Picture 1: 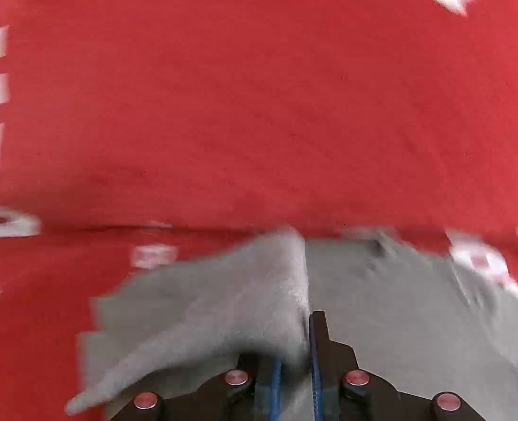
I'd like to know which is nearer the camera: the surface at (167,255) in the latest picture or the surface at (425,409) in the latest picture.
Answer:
The surface at (425,409) in the latest picture.
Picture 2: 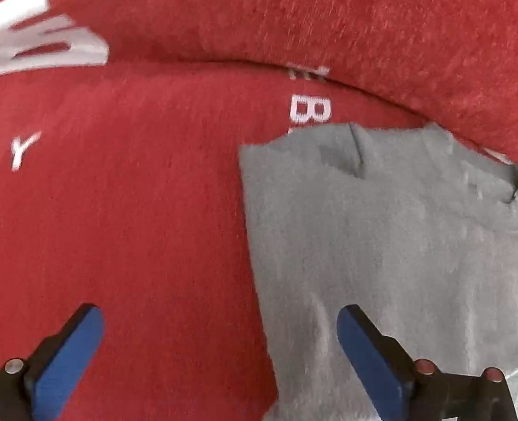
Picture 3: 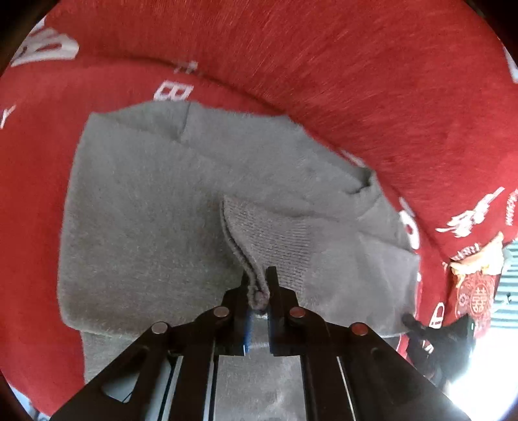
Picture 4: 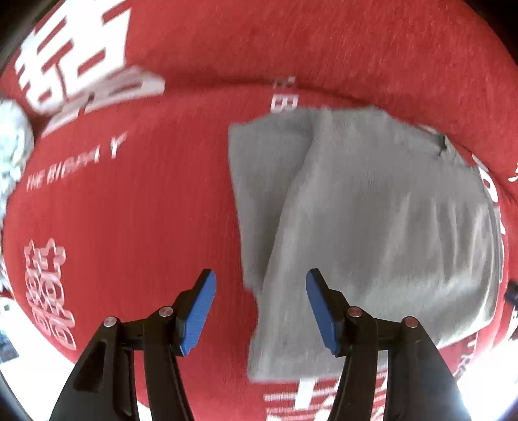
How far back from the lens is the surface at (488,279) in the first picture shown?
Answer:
28.5 cm.
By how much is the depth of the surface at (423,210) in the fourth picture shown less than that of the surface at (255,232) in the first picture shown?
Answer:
16.2 cm.
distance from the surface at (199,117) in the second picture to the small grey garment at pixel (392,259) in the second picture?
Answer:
17.1 cm.
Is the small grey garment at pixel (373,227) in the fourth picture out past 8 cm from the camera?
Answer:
Yep.
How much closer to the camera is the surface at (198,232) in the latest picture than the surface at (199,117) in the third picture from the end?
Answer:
4.3 cm.
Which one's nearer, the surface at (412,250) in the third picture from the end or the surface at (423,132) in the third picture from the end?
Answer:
The surface at (412,250) in the third picture from the end.
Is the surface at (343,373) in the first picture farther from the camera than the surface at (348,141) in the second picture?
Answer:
Nope.
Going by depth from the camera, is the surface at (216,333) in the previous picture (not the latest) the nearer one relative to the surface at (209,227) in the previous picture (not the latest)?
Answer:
Yep.
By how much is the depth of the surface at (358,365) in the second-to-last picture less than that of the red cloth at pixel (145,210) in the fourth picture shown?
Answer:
11.9 cm.
